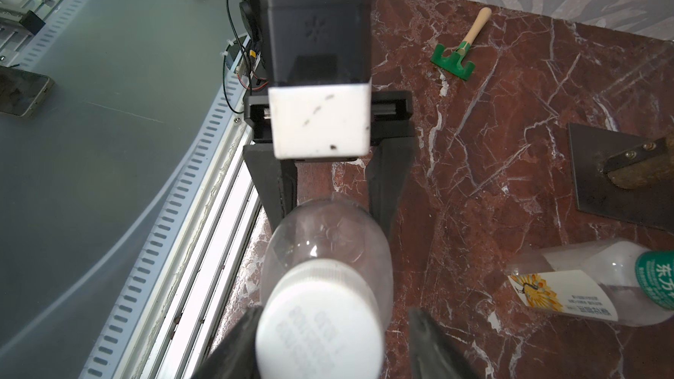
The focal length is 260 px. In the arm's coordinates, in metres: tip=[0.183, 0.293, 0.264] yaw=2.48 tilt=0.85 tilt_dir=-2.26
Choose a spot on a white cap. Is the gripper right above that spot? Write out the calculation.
White cap: pixel (318, 329)
Spot straight below the gripper: (336, 319)
Offset right in the picture ≈ -0.006 m
Offset up in the picture ≈ 0.000 m
Picture right, in the arm's axes = (cos(yaw), sin(yaw)) = (cos(2.48), sin(2.48)) = (-0.789, 0.614)
Picture up, in the arm's axes = (-sin(yaw), cos(yaw)) = (-0.614, -0.789)
Move = offset right × picture right + offset up × picture up = -0.006 × (-0.789, 0.614) + 0.000 × (-0.614, -0.789) = (0.005, -0.004) m
Goal = tip + move = (0.183, 0.293) + (0.005, -0.004) = (0.188, 0.289) m
Distance to move = √(0.005² + (-0.004)²) = 0.006 m
Lined up (within 0.02 m)? 0.006 < 0.02, so yes
